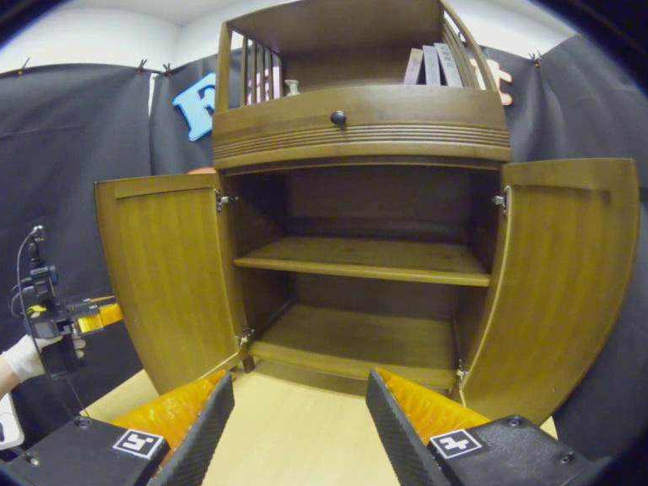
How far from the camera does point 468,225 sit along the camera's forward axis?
0.695 metres

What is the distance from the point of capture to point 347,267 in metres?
0.502

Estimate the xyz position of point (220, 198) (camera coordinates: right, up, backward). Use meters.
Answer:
(-0.210, 0.110, -0.527)

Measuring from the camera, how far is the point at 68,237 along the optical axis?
0.747 metres

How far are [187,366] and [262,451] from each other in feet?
0.870

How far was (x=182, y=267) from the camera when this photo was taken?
1.510 ft

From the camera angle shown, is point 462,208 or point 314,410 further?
point 462,208

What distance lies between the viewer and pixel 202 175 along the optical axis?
48.2cm

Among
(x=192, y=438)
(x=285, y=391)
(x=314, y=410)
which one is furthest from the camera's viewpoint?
(x=285, y=391)

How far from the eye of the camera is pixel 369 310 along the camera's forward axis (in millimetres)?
847

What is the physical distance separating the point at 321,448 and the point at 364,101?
2.477ft

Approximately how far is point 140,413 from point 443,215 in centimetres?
80.2

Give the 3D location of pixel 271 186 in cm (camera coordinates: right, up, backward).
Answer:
(-14.0, 18.0, -72.3)

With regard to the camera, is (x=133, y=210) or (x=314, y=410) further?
(x=314, y=410)

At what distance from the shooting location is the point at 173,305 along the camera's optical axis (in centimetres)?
44.0

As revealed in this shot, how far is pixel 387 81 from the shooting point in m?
0.731

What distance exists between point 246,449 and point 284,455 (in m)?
0.083

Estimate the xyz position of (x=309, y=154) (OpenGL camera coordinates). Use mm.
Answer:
(-23, 178, -457)

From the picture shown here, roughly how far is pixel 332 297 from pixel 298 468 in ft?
1.983

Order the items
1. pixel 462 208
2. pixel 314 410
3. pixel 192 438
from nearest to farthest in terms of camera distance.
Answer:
pixel 192 438, pixel 314 410, pixel 462 208

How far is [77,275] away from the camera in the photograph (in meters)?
0.794

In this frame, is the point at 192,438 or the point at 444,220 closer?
the point at 192,438

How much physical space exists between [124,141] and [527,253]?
51.70 inches
